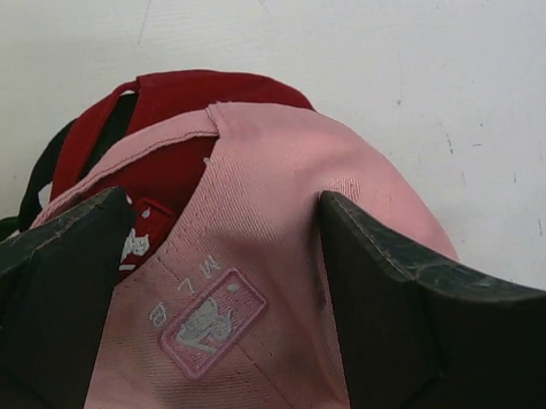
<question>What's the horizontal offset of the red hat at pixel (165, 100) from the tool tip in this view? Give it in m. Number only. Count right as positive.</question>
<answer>-0.021</answer>
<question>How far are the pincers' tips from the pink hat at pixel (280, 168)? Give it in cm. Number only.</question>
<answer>2.3</answer>
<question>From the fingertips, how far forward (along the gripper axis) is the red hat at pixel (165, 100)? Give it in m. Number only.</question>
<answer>0.035</answer>
